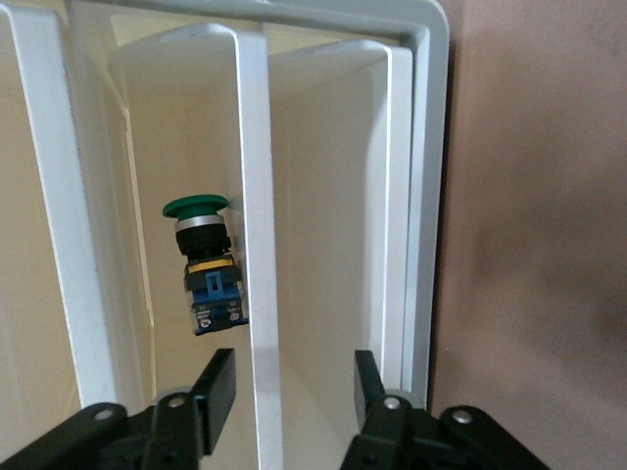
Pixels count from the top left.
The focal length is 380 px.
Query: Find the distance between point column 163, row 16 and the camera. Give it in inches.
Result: 5.4 inches
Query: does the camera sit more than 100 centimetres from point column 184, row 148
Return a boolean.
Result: false
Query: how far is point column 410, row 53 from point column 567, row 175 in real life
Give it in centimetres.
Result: 8.4 centimetres
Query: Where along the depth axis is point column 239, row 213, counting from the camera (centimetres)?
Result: 17.3 centimetres
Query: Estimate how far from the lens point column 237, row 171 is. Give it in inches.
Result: 6.7 inches
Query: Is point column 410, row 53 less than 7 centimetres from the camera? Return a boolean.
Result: false
